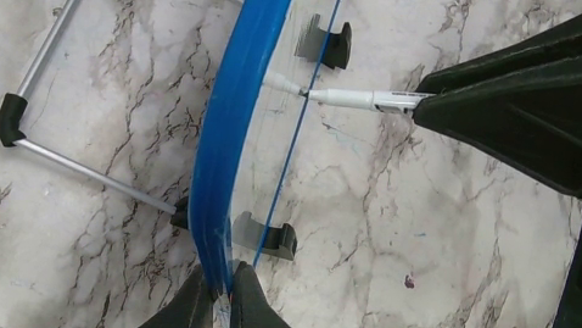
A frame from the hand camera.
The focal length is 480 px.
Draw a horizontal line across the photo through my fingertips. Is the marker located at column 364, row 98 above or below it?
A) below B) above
B
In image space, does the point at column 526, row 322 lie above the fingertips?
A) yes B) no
B
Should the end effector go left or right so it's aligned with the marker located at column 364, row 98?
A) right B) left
A
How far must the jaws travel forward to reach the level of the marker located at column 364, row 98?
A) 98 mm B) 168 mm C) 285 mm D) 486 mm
A
